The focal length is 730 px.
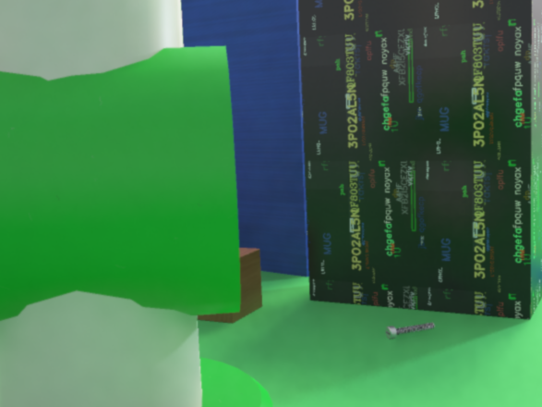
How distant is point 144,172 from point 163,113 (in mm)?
19

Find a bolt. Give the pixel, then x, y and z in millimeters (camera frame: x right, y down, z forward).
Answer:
(406, 329), at (82, 76, 435)

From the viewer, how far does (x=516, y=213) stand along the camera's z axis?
45.1 centimetres

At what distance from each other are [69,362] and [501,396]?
0.211 metres

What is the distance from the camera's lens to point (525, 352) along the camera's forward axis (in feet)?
1.307

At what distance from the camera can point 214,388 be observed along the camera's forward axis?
0.279 meters

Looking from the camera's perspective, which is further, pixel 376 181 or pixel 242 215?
pixel 242 215

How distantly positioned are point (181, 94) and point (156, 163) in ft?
0.077

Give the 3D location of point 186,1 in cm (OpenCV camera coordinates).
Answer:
(-7.5, -17.8, 64.6)

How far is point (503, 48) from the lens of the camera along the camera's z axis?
1.447 feet

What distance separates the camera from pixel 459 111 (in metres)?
0.459

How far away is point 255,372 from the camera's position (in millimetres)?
391

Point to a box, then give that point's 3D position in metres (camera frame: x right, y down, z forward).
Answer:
(426,143), at (0.101, -0.039, 0.472)

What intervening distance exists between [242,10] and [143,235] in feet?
1.401

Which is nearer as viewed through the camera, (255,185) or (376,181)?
(376,181)

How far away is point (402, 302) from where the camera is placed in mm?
494

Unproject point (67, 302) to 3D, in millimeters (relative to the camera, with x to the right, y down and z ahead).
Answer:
(-62, 30, 225)

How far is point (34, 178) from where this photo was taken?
0.210 m
